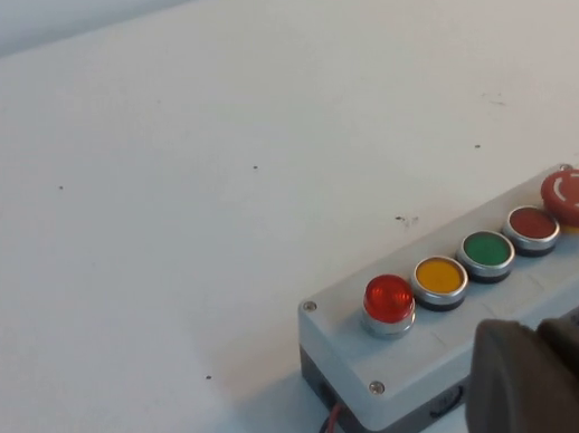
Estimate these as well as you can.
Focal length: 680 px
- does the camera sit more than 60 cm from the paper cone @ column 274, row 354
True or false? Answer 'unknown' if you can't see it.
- unknown
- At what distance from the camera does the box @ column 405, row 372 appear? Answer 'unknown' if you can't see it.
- About 33.3 cm from the camera.
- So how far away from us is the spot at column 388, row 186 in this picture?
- Somewhere near 52.2 cm.
